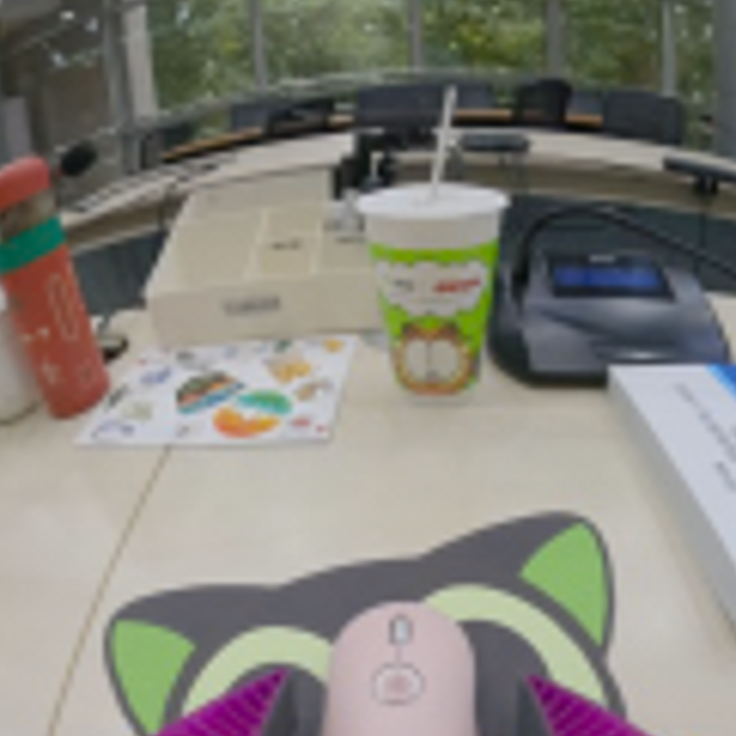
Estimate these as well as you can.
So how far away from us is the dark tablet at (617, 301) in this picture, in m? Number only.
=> 0.389
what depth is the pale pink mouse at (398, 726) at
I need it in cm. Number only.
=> 14.5
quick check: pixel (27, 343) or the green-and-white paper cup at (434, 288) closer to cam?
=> green-and-white paper cup at (434, 288)
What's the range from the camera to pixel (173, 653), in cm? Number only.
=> 20.9
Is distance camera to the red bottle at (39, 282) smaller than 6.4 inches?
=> No.
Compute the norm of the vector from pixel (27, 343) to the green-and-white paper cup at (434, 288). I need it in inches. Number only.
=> 12.7
